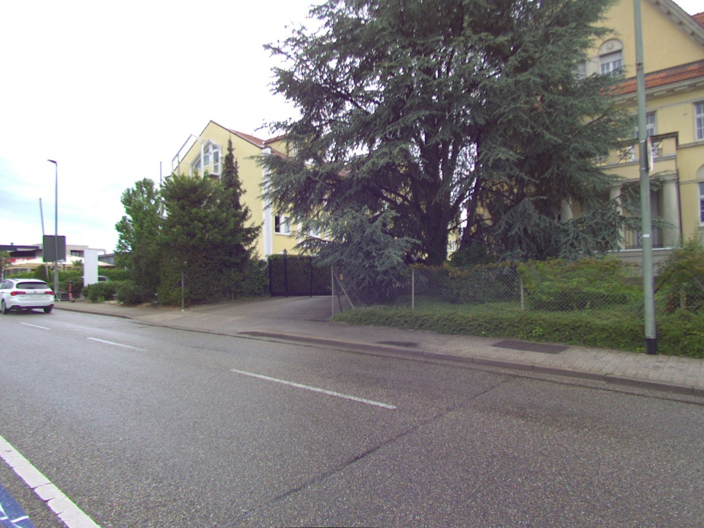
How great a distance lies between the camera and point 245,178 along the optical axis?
116ft

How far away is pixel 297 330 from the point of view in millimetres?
11864

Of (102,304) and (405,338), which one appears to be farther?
(102,304)

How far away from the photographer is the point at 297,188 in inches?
518

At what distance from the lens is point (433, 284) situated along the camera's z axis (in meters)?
16.4

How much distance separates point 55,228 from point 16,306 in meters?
12.7

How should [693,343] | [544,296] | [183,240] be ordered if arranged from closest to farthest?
[693,343] → [544,296] → [183,240]

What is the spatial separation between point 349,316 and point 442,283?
5.08m

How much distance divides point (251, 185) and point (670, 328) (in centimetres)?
3105

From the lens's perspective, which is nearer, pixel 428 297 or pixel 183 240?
pixel 428 297

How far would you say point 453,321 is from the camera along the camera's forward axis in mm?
10395

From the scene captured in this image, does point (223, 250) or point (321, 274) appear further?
point (321, 274)

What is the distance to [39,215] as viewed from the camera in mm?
30595

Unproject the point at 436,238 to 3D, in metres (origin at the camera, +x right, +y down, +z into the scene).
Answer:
(3.09, -0.91, 16.26)

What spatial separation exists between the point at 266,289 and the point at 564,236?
14.2m

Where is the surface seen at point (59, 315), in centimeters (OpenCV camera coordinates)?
(-1248, 214, 1819)

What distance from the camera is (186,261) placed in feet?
59.9

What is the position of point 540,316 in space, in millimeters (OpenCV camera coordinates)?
(3871, 1040, 9220)

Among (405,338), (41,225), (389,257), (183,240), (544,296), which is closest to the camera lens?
(544,296)

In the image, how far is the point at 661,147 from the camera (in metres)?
19.2

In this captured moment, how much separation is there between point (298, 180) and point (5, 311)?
14.1 metres

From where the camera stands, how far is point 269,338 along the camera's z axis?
11050 millimetres

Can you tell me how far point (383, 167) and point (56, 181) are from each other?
25.7 m
